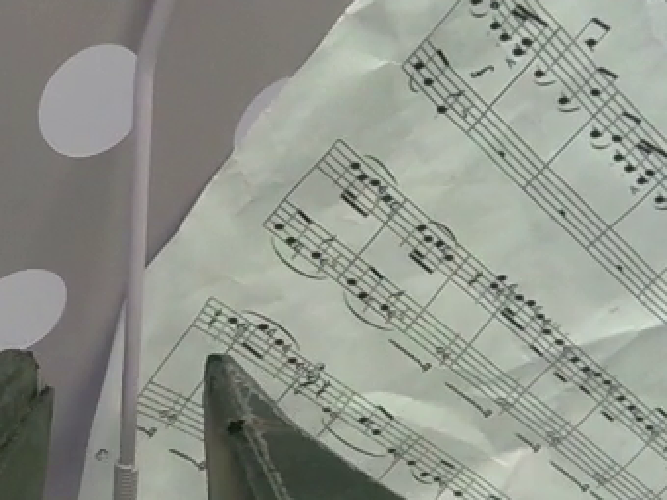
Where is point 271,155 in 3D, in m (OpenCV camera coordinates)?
(-0.012, -0.018, 0.165)

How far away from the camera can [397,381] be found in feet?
0.657

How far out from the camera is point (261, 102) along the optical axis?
0.522 feet

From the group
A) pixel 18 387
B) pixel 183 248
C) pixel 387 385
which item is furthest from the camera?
pixel 387 385

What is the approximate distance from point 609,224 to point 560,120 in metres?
0.028

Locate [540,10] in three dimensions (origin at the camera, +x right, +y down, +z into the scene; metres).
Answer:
(0.039, -0.046, 0.178)

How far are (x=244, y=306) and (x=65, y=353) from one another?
0.126 ft

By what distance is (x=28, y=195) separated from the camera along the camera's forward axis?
0.438 feet

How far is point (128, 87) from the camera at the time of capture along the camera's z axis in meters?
0.136

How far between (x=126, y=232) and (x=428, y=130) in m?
0.065

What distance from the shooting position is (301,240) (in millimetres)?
175

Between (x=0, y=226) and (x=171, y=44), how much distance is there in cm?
4.1

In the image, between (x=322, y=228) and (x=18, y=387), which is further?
(x=322, y=228)

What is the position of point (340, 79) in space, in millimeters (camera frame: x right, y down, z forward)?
(1, -32, 166)

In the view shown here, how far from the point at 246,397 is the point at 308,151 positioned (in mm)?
65

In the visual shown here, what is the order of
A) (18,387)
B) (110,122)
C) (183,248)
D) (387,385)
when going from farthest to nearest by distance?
(387,385)
(183,248)
(110,122)
(18,387)

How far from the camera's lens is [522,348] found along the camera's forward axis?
20.8 centimetres

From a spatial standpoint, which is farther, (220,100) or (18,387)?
(220,100)

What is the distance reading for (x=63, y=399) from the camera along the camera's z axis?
0.163 m

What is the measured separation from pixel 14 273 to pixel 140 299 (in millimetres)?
29

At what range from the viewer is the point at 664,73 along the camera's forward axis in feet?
0.634

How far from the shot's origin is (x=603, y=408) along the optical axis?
226 mm

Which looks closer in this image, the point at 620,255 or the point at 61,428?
the point at 61,428
